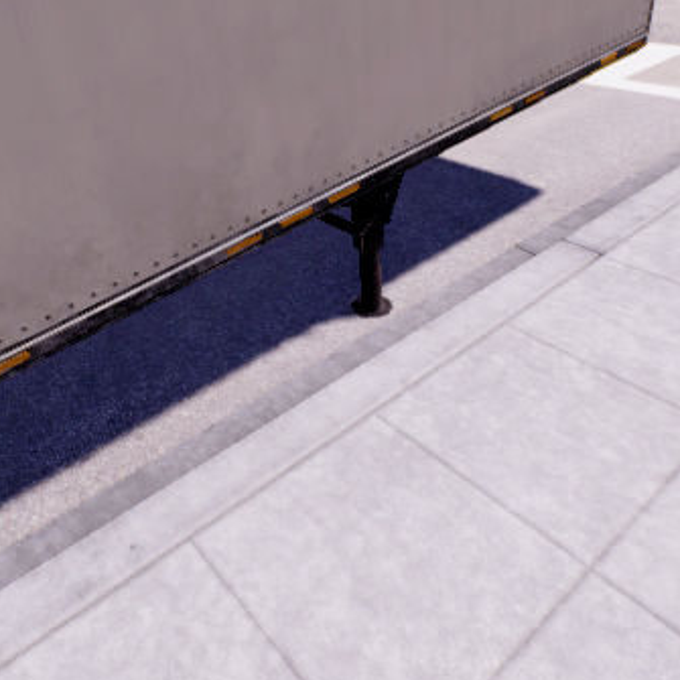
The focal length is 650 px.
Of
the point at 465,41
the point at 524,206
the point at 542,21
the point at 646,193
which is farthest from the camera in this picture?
the point at 524,206

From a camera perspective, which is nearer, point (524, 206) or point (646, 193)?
point (646, 193)

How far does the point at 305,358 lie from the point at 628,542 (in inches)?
86.2

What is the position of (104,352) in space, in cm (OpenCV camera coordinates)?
(-178, 8, 475)

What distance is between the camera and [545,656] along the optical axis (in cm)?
291

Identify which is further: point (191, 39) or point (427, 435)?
point (427, 435)

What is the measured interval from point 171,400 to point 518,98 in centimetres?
337

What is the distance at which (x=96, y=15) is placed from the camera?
2.43m

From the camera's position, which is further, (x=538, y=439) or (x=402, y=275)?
(x=402, y=275)

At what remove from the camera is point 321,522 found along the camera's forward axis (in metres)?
3.34

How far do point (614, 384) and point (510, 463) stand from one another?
3.09 feet

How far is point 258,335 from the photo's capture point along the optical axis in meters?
4.92

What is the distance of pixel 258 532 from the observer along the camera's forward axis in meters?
3.28

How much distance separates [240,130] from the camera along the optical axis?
3239 millimetres

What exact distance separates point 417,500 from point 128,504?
152cm

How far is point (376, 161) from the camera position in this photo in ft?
13.5

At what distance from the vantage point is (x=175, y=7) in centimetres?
266

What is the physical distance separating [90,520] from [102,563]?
504 mm

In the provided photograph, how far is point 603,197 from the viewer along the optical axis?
6.55m

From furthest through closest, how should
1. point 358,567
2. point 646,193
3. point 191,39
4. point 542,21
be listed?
point 646,193
point 542,21
point 358,567
point 191,39

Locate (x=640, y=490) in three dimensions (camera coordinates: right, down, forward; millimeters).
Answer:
(1396, 667, 3555)

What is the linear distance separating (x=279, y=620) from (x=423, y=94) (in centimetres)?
310

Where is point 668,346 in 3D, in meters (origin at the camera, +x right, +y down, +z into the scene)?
(1.98, -0.02, 4.43)
